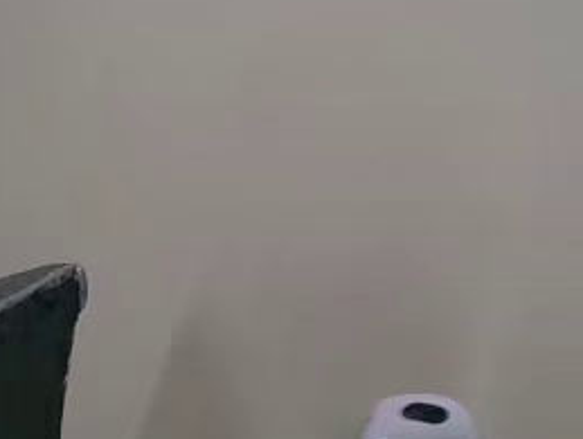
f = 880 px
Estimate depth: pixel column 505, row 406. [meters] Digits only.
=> 0.121
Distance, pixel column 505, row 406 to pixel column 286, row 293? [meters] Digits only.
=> 0.036
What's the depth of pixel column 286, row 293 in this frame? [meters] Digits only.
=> 0.134
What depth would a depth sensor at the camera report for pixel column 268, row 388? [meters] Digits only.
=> 0.125
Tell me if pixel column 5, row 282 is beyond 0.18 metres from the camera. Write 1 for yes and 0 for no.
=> 0
